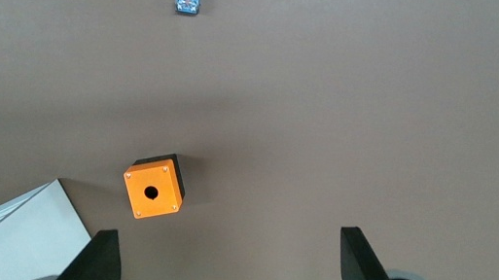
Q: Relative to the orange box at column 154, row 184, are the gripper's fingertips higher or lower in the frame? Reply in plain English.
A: In the frame, the gripper's fingertips appear lower than the orange box at column 154, row 184.
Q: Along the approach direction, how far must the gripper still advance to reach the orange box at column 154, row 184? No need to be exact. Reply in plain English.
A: Looking down the gripper's axis, the fingertips are behind the orange box at column 154, row 184 by 41 centimeters.
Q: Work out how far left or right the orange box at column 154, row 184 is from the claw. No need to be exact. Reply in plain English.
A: The off-center distance of the orange box at column 154, row 184 from the gripper centerline is 14 centimeters left.
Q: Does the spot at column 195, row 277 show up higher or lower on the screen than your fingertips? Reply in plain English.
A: The spot at column 195, row 277 is lower in the photo.
